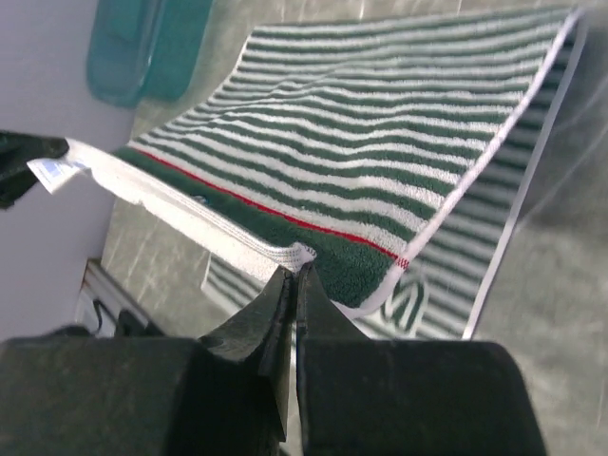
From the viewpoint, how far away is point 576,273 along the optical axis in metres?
0.264

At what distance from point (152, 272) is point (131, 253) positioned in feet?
0.278

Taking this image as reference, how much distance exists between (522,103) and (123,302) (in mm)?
684

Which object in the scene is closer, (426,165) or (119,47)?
(426,165)

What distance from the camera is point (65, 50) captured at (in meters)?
0.640

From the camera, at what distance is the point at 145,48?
27.95 inches

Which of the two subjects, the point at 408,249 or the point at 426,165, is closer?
the point at 408,249

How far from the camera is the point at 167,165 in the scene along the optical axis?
0.312 meters

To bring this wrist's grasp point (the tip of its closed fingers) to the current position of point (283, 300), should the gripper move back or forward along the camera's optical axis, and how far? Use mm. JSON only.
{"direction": "back", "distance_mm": 46}

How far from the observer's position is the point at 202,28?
58.9 centimetres

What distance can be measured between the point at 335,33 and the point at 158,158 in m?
0.240

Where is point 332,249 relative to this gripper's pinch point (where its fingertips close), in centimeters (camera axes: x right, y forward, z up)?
(1.7, 6.0, 0.6)

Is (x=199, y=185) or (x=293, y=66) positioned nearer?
(x=199, y=185)

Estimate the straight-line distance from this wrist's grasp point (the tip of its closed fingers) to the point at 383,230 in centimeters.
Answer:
7.8

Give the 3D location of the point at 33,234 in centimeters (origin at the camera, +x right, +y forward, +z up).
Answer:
(-52.5, 69.7, -1.5)

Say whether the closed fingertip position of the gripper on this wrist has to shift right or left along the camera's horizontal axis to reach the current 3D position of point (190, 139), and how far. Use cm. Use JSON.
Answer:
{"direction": "left", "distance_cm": 10.7}

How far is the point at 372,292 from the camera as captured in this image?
180 millimetres

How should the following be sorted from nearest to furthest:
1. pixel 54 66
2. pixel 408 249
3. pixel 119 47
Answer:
pixel 408 249
pixel 54 66
pixel 119 47

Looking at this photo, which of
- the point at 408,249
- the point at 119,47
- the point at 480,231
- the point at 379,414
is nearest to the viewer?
the point at 379,414

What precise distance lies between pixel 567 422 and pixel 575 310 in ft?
0.259

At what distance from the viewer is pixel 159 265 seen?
24.17 inches

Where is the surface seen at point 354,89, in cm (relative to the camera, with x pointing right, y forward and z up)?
(4.1, 35.4, 13.0)

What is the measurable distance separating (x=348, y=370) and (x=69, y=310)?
3.084 feet

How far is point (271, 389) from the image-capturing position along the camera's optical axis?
59mm

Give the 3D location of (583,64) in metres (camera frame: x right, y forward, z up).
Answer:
(0.200, 0.272, 0.119)

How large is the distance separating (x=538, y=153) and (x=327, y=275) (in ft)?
0.676

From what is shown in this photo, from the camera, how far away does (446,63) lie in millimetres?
323
